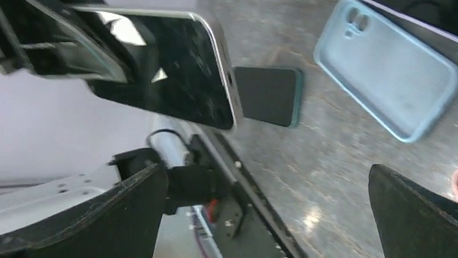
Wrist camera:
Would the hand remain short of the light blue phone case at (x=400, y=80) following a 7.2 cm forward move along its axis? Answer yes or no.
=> yes
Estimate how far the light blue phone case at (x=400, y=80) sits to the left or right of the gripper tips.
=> 11.7 cm right
